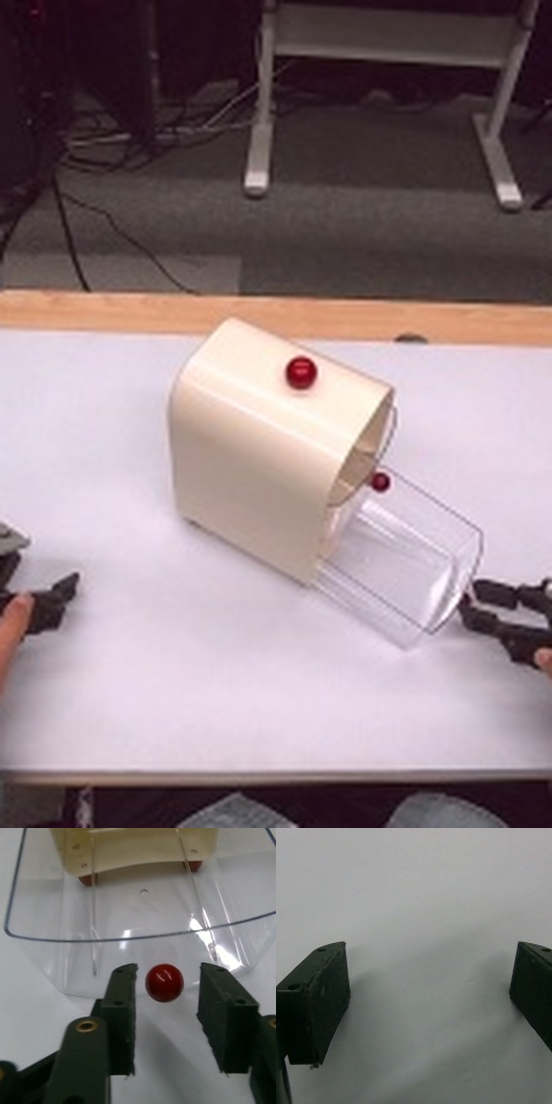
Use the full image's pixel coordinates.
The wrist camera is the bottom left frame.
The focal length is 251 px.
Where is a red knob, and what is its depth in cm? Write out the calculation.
Pixel: (163, 982)
Edge pixels: (145, 983), (183, 983)
Size in the image = 183 - 145 = 38 px
Physical size ≈ 1.4 cm
Depth = focal length · physical size / size in the image = 251 · 1.4 / 38 = 9.2 cm
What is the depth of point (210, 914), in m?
0.187
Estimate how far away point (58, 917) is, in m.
0.186
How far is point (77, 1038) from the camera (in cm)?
6.1
